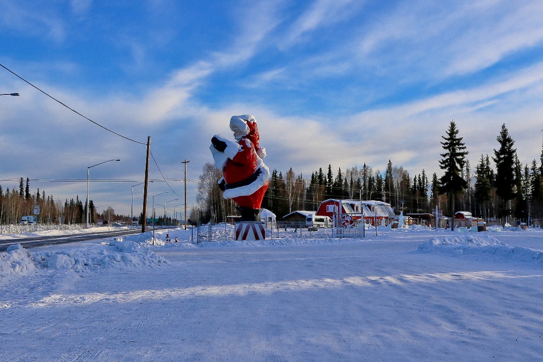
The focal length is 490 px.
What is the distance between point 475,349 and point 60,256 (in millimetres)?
12705

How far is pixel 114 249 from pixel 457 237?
729 inches

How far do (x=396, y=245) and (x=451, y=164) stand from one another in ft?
123

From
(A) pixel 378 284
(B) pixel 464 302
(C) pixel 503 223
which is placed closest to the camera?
(B) pixel 464 302

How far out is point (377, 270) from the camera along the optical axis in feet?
49.3

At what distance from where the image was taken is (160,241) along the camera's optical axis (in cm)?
3135

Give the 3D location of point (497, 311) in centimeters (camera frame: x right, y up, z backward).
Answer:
(394, -227, -850)

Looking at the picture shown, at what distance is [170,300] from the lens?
10110 millimetres

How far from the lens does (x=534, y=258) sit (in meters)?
16.3

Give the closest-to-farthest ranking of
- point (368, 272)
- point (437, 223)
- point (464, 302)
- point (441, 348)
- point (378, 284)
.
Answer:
point (441, 348)
point (464, 302)
point (378, 284)
point (368, 272)
point (437, 223)

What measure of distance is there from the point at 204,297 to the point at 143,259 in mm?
7778

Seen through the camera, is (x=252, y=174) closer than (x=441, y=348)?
No

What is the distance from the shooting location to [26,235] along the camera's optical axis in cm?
4677

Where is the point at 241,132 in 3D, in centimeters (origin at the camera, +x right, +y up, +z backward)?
(-203, 337, -3343)

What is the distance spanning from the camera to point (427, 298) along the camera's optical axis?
9.91 m

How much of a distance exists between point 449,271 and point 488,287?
10.1 feet

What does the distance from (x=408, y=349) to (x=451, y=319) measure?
6.77ft

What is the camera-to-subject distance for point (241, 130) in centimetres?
3334

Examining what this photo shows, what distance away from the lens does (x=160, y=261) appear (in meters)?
18.2

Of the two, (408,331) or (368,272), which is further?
(368,272)

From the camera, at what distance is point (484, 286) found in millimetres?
11456

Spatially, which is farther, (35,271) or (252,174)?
(252,174)

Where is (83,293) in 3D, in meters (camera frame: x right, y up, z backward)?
(-4.12, -2.45, -11.02)
